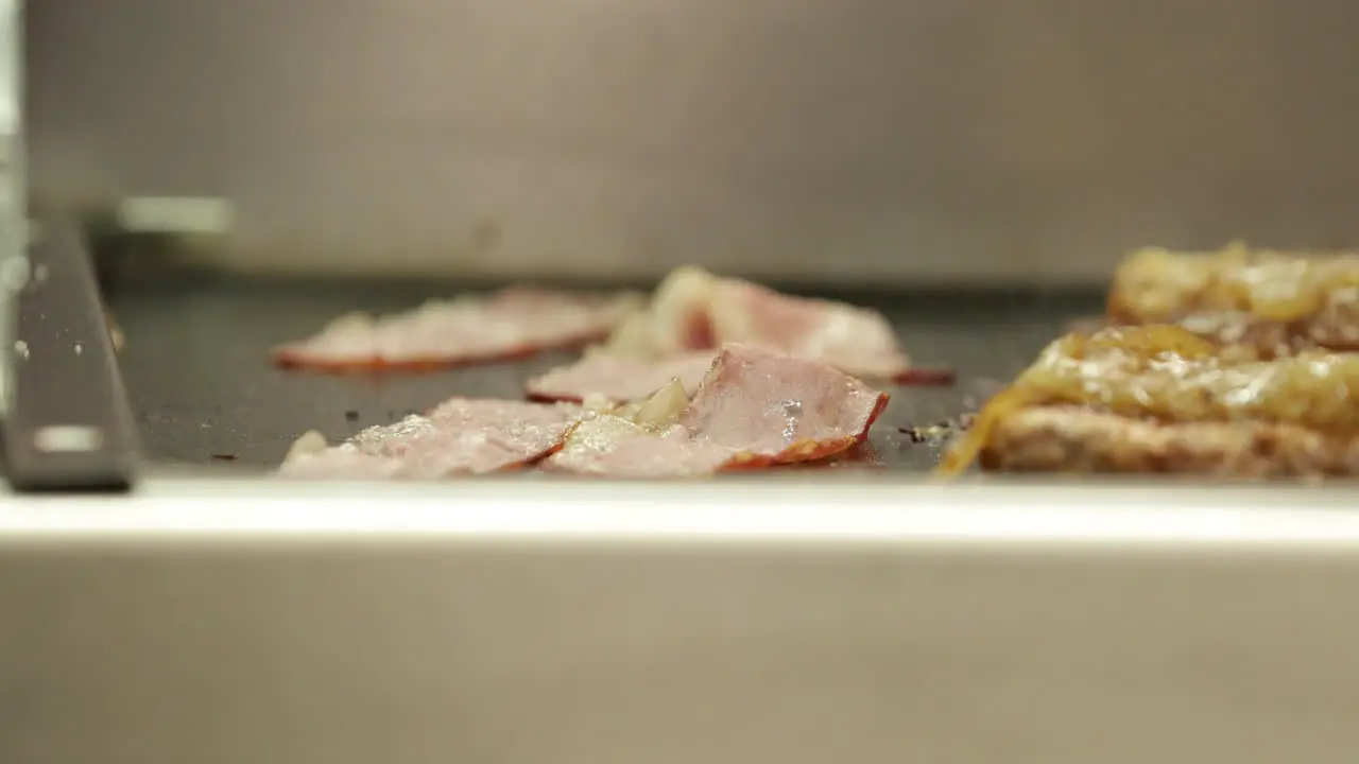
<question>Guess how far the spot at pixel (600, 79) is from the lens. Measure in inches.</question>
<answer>It's about 29.2 in away.</answer>
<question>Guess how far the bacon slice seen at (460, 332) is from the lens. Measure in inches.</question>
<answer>It's about 26.0 in away.</answer>
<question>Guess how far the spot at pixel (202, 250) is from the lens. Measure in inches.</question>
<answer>It's about 29.5 in away.</answer>
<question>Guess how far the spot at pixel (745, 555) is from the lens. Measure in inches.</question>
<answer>It's about 16.2 in away.</answer>
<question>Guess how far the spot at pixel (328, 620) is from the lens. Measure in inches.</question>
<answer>It's about 16.2 in away.</answer>
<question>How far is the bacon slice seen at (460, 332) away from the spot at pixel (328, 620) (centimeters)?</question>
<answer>Around 25.8 cm, point to point.</answer>
